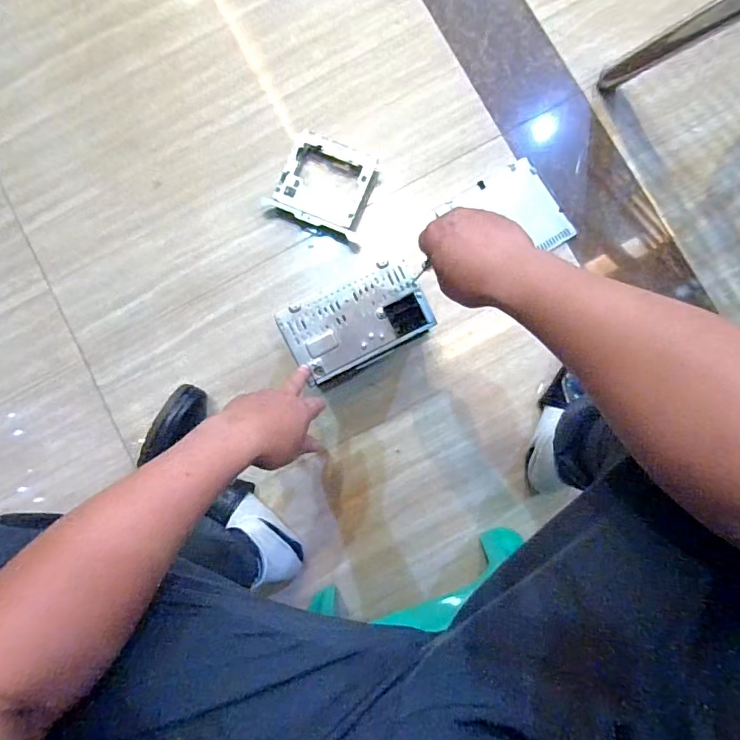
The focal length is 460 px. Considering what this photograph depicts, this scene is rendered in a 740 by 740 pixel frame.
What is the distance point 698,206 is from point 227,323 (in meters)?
0.797

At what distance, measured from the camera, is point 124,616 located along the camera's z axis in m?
0.307

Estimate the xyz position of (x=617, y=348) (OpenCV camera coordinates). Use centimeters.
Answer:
(14.8, -1.3, 27.5)

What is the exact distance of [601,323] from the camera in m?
0.284

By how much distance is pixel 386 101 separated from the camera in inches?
31.78

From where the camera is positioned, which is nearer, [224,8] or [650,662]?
[650,662]

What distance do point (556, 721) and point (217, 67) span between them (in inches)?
40.55

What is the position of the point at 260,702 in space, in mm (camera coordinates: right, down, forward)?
(-90, 274, 378)

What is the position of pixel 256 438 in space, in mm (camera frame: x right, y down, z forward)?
(-99, 59, 397)

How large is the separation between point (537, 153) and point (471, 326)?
0.322m

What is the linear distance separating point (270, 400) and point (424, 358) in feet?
1.148

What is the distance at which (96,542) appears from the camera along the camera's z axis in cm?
30.5

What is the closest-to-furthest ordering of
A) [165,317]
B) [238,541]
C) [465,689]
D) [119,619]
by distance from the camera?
[119,619] < [465,689] < [238,541] < [165,317]

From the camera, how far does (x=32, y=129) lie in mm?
854

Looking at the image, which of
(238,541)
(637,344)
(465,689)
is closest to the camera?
(637,344)

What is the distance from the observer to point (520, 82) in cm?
78.8

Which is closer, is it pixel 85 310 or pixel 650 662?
pixel 650 662

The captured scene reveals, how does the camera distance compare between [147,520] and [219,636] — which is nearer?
[147,520]

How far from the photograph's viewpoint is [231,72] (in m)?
0.829

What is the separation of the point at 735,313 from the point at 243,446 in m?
0.787

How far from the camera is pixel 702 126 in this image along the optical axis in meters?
0.755

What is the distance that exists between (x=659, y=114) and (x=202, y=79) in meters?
0.796

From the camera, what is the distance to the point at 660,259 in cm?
73.6
